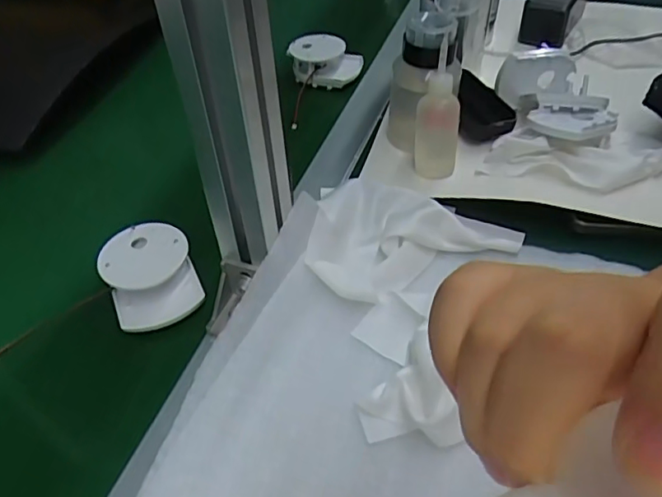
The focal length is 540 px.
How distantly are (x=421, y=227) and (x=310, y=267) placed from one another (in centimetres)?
8.9

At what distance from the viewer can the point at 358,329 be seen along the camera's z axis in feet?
1.194

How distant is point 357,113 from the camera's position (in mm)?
579

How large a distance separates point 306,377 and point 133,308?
0.147 m

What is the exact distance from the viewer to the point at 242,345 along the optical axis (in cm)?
33.4

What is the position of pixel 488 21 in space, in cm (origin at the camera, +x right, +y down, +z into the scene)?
(19.2, -27.7, 66.4)

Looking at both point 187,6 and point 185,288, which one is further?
point 185,288

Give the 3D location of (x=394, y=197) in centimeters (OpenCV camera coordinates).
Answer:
(5.2, -4.2, 44.2)

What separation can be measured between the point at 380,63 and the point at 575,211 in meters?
0.228

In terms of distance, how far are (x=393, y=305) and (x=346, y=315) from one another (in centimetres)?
3.3

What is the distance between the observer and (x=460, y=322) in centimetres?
14.7

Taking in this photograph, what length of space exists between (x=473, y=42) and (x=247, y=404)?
0.560m

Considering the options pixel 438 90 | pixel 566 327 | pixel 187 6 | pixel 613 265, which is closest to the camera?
pixel 566 327

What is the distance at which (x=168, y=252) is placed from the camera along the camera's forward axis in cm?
40.3

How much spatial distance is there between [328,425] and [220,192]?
0.517 ft

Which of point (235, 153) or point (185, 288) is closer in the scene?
point (235, 153)

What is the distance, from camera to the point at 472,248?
0.412 metres

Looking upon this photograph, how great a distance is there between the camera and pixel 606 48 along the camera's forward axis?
658mm

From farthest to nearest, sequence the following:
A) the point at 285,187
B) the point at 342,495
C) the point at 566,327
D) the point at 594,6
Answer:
the point at 594,6, the point at 285,187, the point at 342,495, the point at 566,327

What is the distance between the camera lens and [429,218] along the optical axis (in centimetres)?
40.4

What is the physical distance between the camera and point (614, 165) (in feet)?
1.477

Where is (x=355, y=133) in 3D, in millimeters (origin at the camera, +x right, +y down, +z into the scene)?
(27, -126, 598)

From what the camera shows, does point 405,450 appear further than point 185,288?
No
